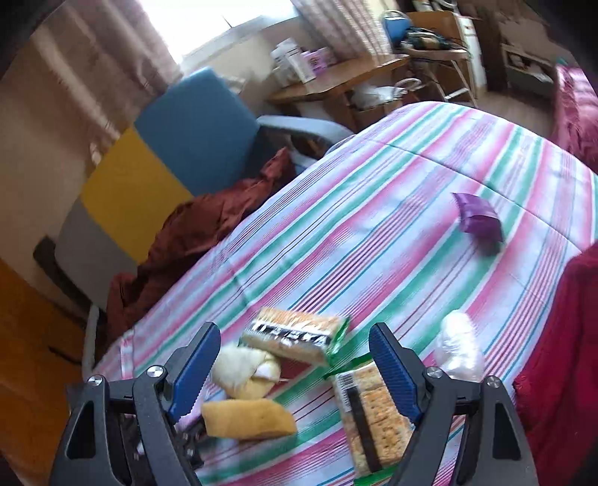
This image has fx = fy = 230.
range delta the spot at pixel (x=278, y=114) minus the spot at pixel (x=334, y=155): 63.9 cm
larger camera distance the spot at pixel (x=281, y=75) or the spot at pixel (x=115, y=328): the spot at pixel (x=281, y=75)
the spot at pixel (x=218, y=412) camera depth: 16.4 cm
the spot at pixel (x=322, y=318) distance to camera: 21.5 cm
